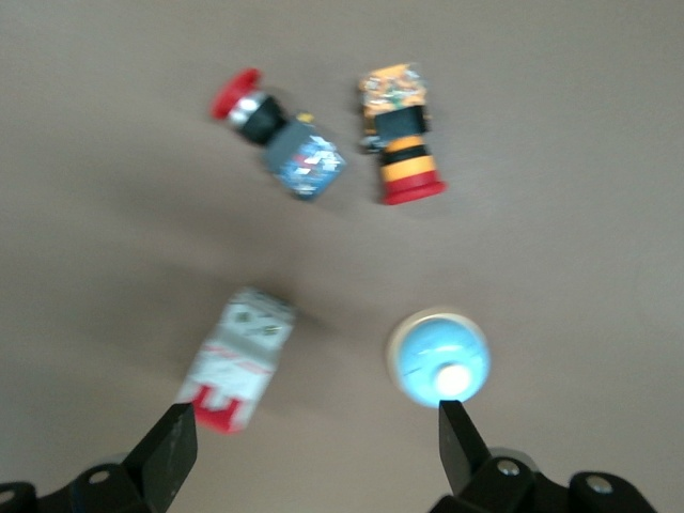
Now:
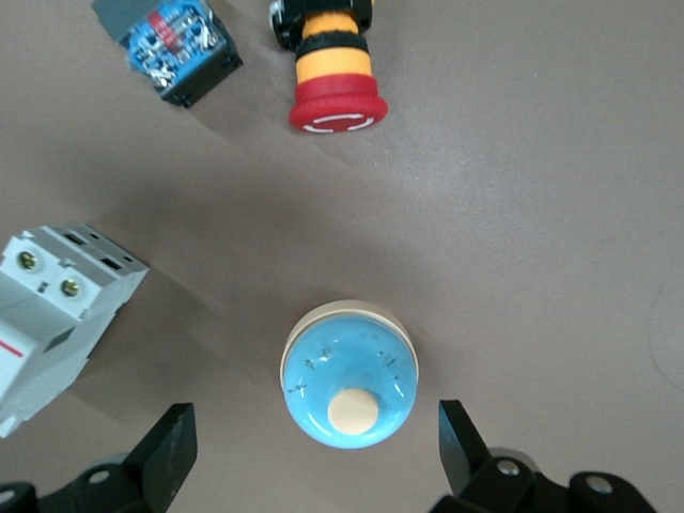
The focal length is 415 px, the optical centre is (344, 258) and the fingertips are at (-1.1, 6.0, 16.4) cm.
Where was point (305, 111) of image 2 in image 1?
[394, 200]
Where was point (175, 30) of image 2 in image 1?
[312, 162]
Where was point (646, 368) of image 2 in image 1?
[637, 324]
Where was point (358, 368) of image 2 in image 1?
[449, 352]
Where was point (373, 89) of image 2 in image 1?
[436, 177]
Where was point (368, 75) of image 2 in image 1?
[432, 169]
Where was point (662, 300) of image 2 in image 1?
[640, 276]
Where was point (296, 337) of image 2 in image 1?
[401, 339]
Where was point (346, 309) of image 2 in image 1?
[432, 315]
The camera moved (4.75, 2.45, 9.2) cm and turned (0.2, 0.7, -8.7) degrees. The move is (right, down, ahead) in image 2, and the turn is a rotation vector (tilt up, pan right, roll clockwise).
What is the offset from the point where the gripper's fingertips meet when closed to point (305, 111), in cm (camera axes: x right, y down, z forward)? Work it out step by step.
Match in image 1: (394, 200)
Lens distortion: small
Corrected for the turn = (394, 200) rotated by (-0.2, -0.7, 8.7) degrees = (397, 209)
Shift in y = 209 - 111 = 98 px
Pixels from centre = 209 - 258 = -49 px
Depth = (focal length * move down - pixels from centre * move ahead) / shift = (415 * 2.45 - (-49) * 9.2) / 98 = (1016.75 - (-450.8)) / 98 = 1467.55 / 98 = 15.0 cm
Right of the camera = (x - centre x) * depth / focal length = (305 - 344) * 15.0 / 415 = -1.4 cm
Down from the camera = (y - centre y) * depth / focal length = (111 - 258) * 15.0 / 415 = -5.3 cm
From the fingertips = (right, down, depth) - fingertips = (-1.4, -5.3, 15.0) - (-1.1, 6.0, 16.4) = (-0.3, -11.3, -1.4) cm
If I closed now, would that point be between the fingertips? no
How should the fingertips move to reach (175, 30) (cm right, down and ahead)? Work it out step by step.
Match in image 1: (312, 162)
Lens distortion: small
Corrected for the turn = (312, 162) rotated by (-0.2, -0.7, 8.7) degrees = (322, 159)
Shift in x = 322 - 175 = 147 px
Pixels from centre = 322 - 344 = -22 px
Depth = (focal length * move right - pixels from centre * move ahead) / shift = (415 * 4.75 - (-22) * 9.2) / 147 = (1971.25 - (-202.4)) / 147 = 2173.65 / 147 = 14.8 cm
Right of the camera = (x - centre x) * depth / focal length = (175 - 344) * 14.8 / 415 = -6.0 cm
Down from the camera = (y - centre y) * depth / focal length = (30 - 258) * 14.8 / 415 = -8.1 cm
From the fingertips = (right, down, depth) - fingertips = (-6.0, -8.1, 14.8) - (-1.1, 6.0, 16.4) = (-4.9, -14.1, -1.6) cm
If I closed now, would that point be between the fingertips? no
